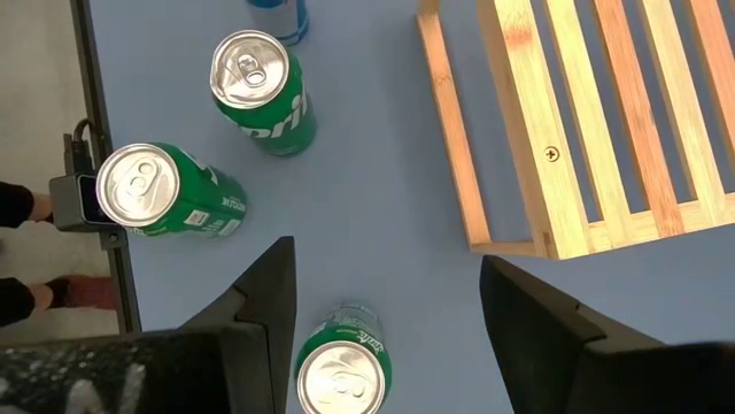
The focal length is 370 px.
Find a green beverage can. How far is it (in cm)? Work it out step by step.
Position in the image: (256, 84)
Opposite edges: (236, 124), (297, 59)
Apparent size = √((297 − 236)² + (124 − 59)²) = 89 px
True size ≈ 6.0 cm
Depth = focal length × true size / apparent size = 370 × 6.0 / 89 = 24.9 cm
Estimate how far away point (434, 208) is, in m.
0.354
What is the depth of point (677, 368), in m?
0.044
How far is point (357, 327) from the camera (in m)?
0.251
